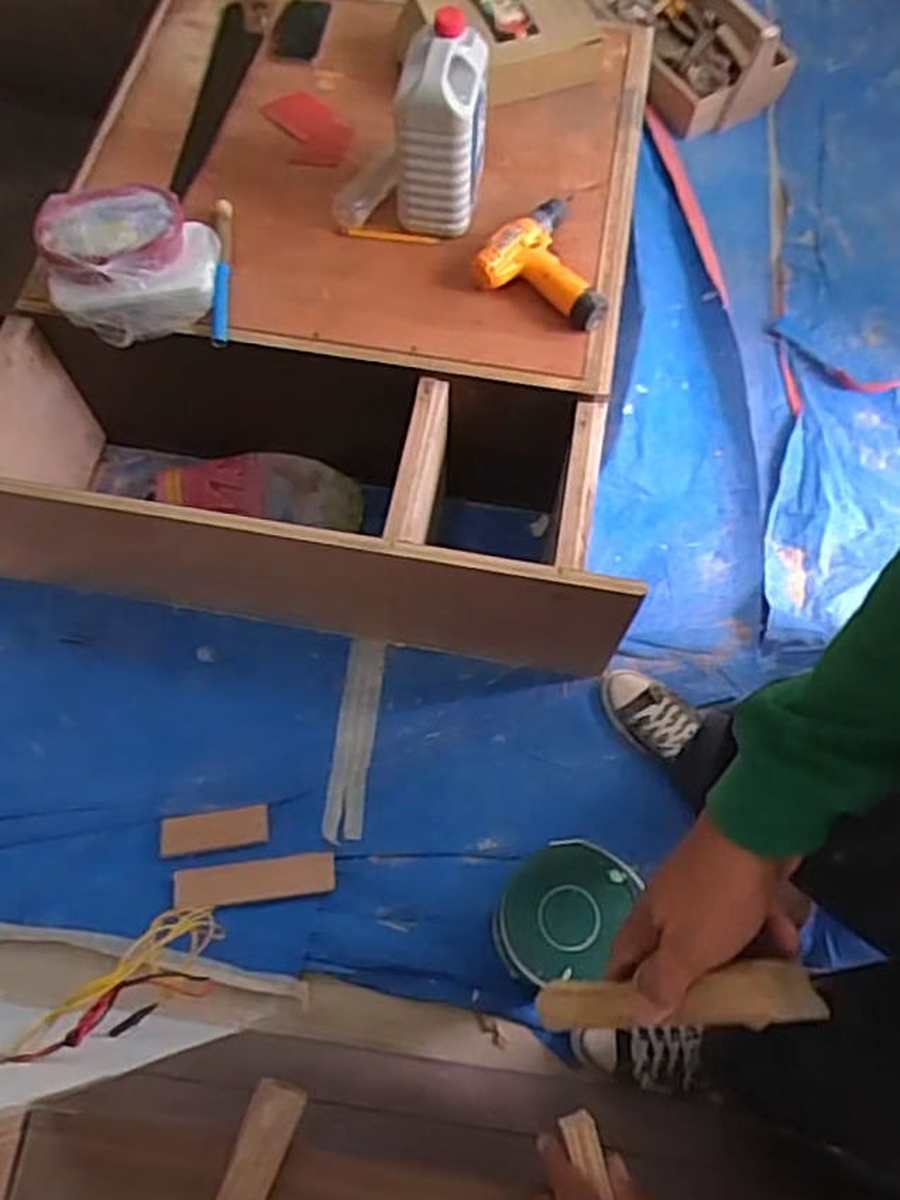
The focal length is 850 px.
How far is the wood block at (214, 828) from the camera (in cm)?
123.6
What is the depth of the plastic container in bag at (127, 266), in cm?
116.5
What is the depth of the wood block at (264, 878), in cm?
119.7
